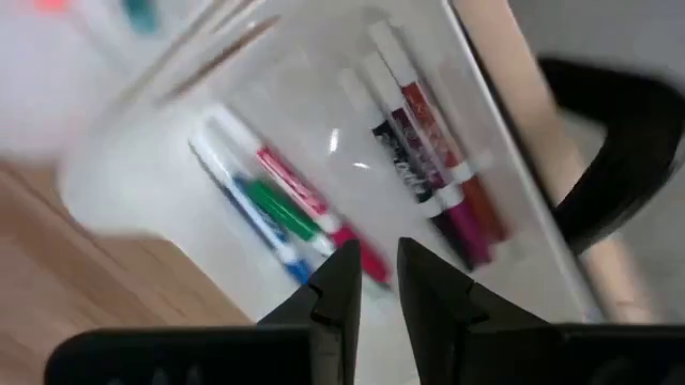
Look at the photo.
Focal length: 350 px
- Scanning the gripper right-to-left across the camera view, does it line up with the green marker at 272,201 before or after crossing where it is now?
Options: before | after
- after
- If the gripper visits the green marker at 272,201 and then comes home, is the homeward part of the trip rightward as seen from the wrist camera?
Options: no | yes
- yes
